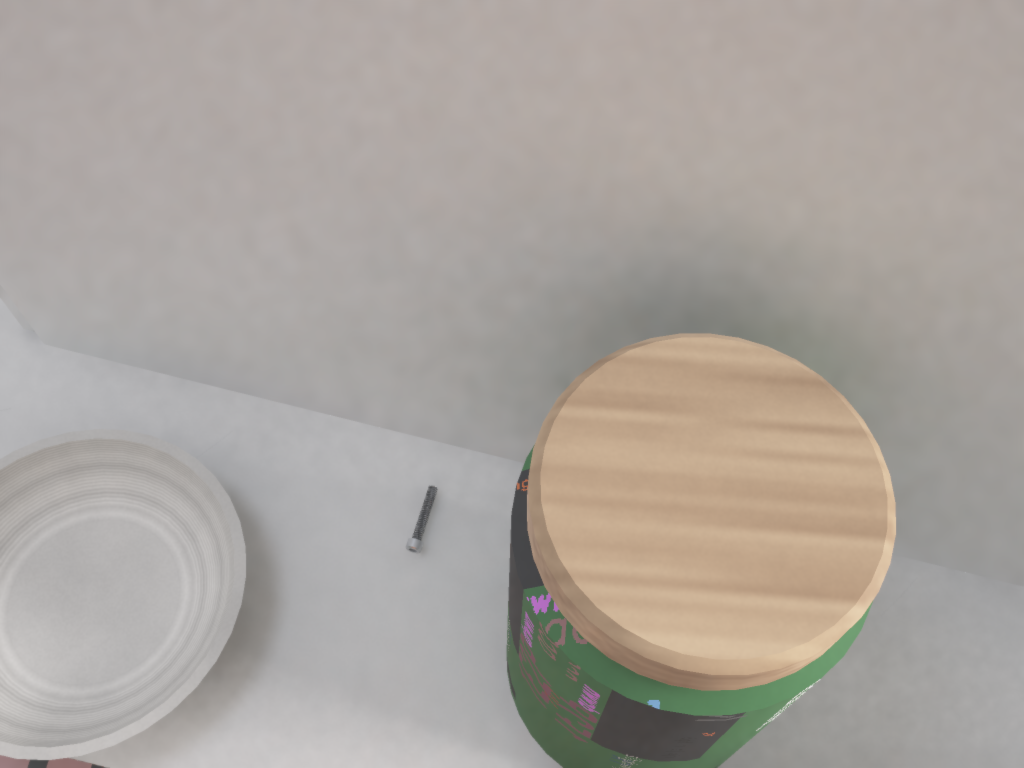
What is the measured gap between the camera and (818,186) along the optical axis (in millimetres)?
187

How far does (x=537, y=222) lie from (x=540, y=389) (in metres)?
0.071

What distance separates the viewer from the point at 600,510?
0.596 ft

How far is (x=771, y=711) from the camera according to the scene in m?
0.195

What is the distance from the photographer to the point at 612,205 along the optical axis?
20.6cm

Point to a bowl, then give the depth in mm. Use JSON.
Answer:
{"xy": [108, 588], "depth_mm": 299}

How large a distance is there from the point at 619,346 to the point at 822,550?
8.4 cm

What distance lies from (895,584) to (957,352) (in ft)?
0.361

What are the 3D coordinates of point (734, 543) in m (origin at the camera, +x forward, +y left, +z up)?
(0.179, -0.037, -0.027)

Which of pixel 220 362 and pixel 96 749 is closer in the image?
pixel 96 749

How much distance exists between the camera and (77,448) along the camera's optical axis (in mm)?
304

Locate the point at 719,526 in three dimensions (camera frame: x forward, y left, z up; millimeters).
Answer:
(181, -35, -24)

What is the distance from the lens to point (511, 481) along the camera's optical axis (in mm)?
320

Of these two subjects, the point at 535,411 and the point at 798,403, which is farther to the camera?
the point at 535,411

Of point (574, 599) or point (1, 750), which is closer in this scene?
point (574, 599)

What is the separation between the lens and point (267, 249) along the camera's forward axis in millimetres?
254

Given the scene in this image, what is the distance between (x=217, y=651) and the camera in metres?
0.275

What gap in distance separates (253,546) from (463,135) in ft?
0.517
